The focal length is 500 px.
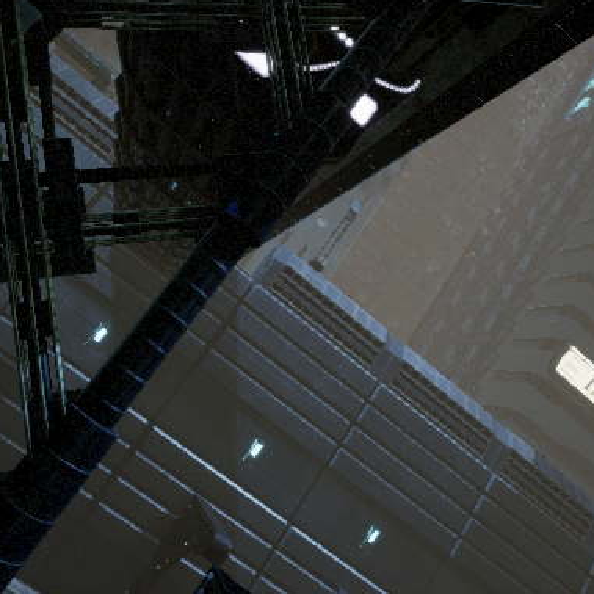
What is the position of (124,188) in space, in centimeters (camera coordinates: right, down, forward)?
(-422, -262, 1171)

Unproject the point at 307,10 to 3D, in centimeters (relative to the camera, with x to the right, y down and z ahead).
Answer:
(8, -298, 525)

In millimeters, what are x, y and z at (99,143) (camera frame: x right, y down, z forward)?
(-6892, -5317, 16618)

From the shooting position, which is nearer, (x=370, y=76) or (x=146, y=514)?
(x=370, y=76)

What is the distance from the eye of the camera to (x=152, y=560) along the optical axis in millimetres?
15333

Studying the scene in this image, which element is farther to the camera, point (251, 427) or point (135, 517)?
point (251, 427)

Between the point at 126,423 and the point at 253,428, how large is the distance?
4.37 meters

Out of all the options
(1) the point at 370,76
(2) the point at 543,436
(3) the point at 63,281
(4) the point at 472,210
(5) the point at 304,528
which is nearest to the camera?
(1) the point at 370,76

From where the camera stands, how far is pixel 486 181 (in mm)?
72304

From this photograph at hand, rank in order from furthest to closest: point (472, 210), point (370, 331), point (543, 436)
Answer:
point (472, 210) > point (543, 436) > point (370, 331)

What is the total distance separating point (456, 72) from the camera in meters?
6.24

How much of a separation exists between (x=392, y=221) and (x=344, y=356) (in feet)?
160

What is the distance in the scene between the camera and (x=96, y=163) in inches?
633

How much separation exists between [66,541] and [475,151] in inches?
2785

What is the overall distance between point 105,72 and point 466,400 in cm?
1983

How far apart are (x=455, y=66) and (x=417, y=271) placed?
198 ft

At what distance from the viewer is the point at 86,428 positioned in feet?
10.1

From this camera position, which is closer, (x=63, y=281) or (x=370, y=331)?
(x=63, y=281)

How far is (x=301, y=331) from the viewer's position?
59.8ft

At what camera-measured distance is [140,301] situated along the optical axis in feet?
53.2

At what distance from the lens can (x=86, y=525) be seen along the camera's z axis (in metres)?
15.0

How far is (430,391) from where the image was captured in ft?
67.4

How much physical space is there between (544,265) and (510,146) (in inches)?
1430
